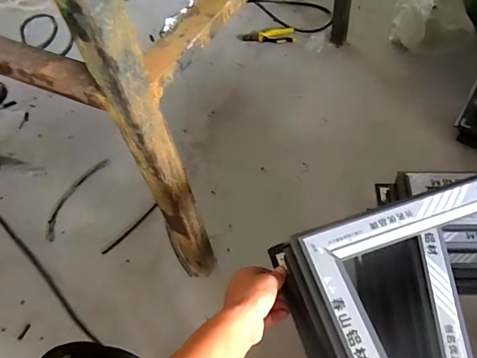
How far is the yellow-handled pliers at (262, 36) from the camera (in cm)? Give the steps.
Edge pixels: (237, 36), (294, 36)
Physical span parallel to the image plane ≈ 20.4 cm
Span in pixels = 294 − 237 = 57 px
Focal length ≈ 410 px
Distance from the camera = focal length × physical span / span in pixels = 410 × 20.4 / 57 = 146.7 cm
